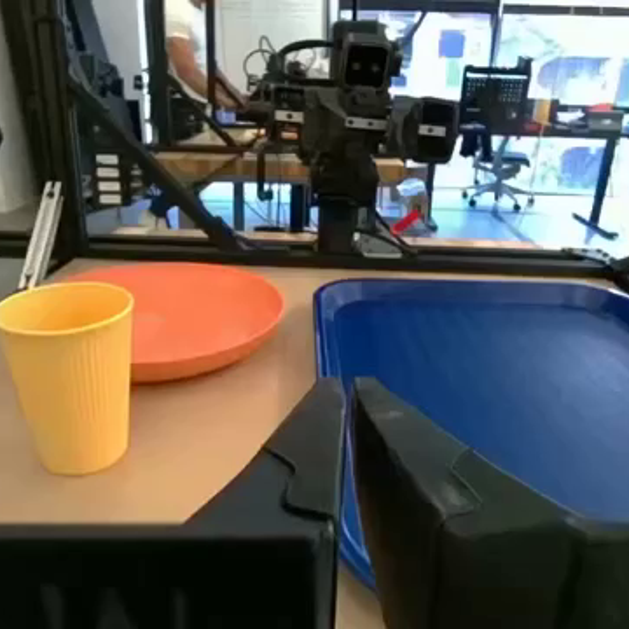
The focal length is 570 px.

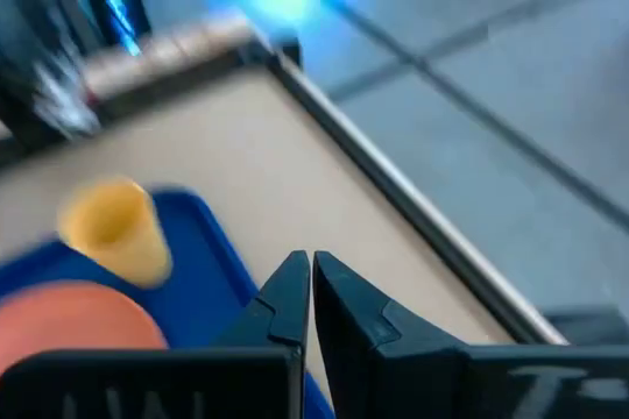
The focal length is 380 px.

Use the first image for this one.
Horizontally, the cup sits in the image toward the left.
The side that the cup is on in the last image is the left.
